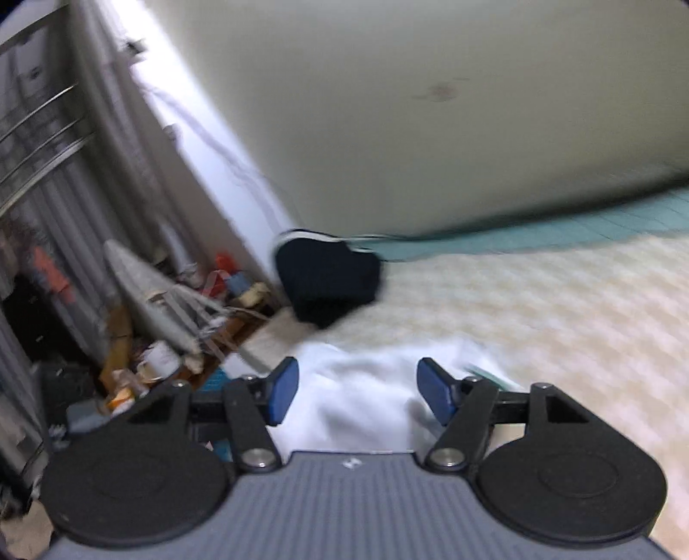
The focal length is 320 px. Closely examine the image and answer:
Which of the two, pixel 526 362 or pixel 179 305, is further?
pixel 179 305

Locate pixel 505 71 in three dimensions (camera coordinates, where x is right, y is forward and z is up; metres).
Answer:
(0.174, 0.276, 0.251)

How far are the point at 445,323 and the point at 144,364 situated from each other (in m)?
0.769

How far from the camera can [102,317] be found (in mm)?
1316

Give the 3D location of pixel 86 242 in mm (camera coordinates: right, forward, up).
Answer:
(-1494, 1302, 257)

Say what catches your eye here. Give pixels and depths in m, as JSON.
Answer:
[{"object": "ironing board", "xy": [147, 302], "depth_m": 0.673}]

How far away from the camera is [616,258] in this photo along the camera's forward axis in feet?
0.545

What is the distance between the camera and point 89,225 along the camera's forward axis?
51.96 inches

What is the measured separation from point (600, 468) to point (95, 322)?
1.906 meters

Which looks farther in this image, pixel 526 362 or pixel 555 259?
pixel 555 259

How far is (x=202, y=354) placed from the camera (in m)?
0.728

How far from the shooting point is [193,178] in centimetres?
70.6

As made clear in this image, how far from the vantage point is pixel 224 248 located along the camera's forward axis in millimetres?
836

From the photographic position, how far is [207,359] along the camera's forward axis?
0.736 metres

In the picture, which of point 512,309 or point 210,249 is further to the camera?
point 210,249

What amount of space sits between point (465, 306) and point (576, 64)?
11.69 inches

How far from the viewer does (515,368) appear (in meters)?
0.166

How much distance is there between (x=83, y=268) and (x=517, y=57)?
1967 millimetres
